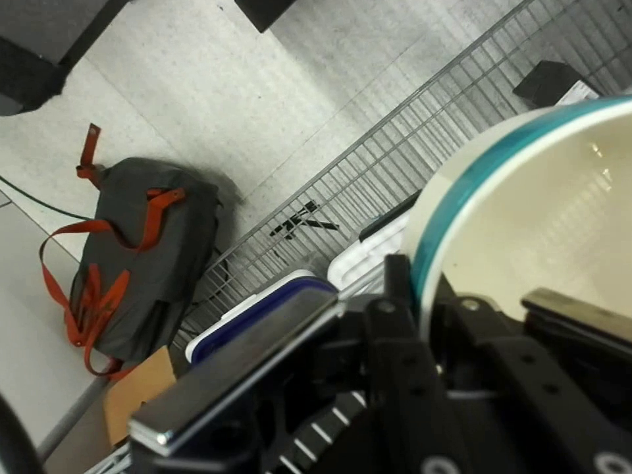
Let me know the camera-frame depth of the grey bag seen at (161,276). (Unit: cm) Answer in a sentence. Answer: Measured from the camera, the grey bag seen at (161,276) is 89.1 cm away.
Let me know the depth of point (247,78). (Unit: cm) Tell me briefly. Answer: Measured from the camera, point (247,78) is 96.0 cm away.
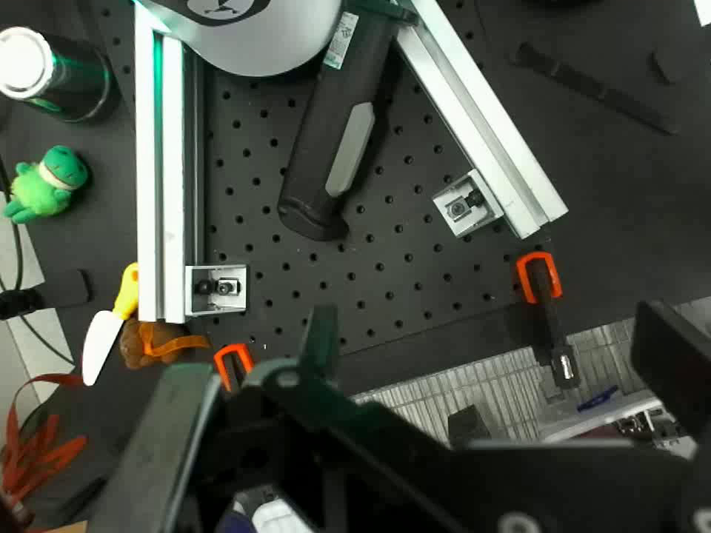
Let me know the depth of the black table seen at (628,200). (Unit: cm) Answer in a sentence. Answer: Measured from the camera, the black table seen at (628,200) is 42.6 cm away.
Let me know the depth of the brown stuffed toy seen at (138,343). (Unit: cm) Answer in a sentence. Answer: Measured from the camera, the brown stuffed toy seen at (138,343) is 49.0 cm away.
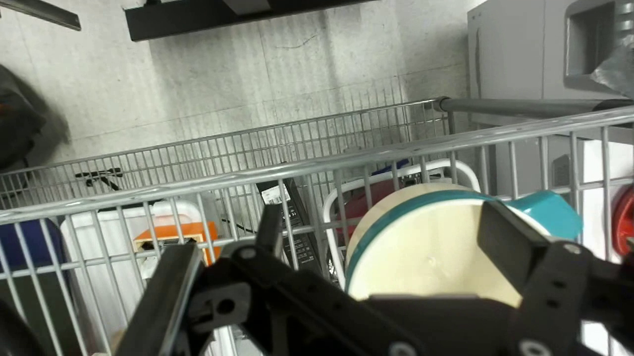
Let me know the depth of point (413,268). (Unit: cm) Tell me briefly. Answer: Measured from the camera, point (413,268) is 22.8 cm away.
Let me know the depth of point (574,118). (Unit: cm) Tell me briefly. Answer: Measured from the camera, point (574,118) is 27.5 cm away.
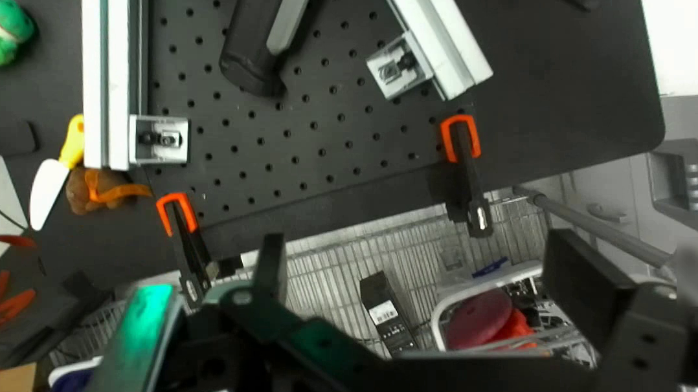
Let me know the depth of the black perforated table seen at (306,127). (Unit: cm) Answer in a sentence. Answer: Measured from the camera, the black perforated table seen at (306,127) is 43.1 cm away.
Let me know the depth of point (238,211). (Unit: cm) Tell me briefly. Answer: Measured from the camera, point (238,211) is 44.3 cm away.
